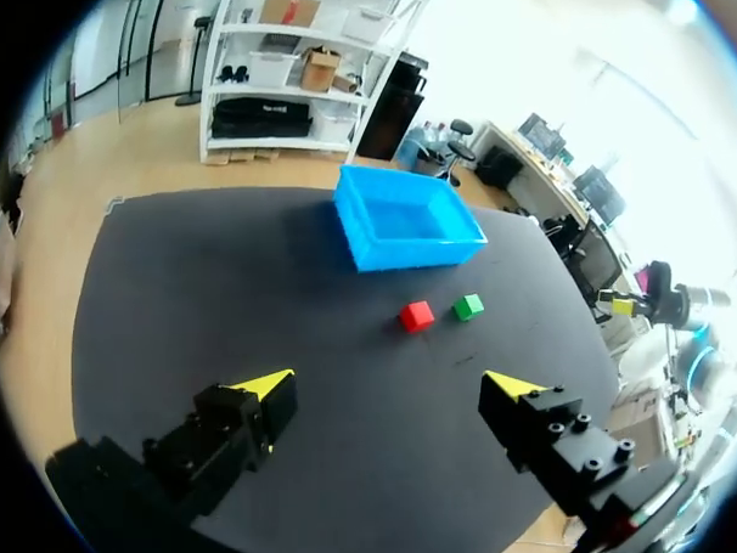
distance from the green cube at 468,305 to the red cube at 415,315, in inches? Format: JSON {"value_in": 4}
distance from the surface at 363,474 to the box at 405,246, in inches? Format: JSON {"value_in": 11}
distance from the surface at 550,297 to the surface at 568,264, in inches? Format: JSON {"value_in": 52}
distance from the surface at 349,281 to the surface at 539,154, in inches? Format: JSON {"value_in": 120}
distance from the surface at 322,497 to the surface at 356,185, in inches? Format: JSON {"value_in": 17}
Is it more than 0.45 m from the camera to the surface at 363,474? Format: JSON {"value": false}
